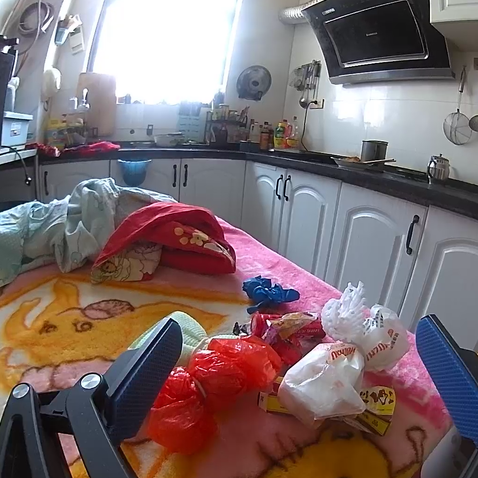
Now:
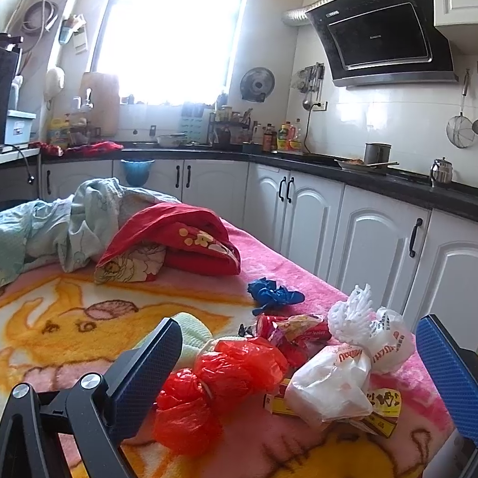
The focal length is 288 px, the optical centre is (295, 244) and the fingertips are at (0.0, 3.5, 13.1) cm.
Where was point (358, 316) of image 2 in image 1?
[351, 313]
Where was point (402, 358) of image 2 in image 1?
[396, 356]
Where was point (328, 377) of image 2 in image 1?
[320, 375]
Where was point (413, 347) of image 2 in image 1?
[410, 345]
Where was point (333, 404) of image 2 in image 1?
[326, 402]
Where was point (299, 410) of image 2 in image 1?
[292, 408]
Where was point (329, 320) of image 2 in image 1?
[322, 317]
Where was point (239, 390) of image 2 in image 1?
[233, 388]
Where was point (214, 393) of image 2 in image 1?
[208, 391]
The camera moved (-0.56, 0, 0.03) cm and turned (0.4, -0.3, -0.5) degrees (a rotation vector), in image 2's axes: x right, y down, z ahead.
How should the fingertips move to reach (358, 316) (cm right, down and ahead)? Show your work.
Same point in image 1: (351, 313)
Lens distortion: small
With the camera's turn undone = (351, 313) rotated by (-0.4, 0.3, 0.5) degrees = (352, 316)
Parallax in x = 352 − 358 = -6 px, too small to triangulate
Depth by eye ≈ 26.5 cm
Right of the camera ≈ 6.1 cm
Down from the camera ≈ 6.9 cm
Offset = (right, down, depth) − fingertips = (6.1, 6.9, 26.5) − (0.0, 3.5, 13.1) = (6.1, 3.4, 13.4) cm
Between the fingers? no
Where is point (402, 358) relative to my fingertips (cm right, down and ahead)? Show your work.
Same point in image 1: (396, 356)
Lens distortion: too large to triangulate
Depth by eye ≈ 27.6 cm
Right of the camera ≈ 11.5 cm
Down from the camera ≈ 12.3 cm
Offset = (right, down, depth) − fingertips = (11.5, 12.3, 27.6) − (0.0, 3.5, 13.1) = (11.5, 8.8, 14.5) cm
Between the fingers? no
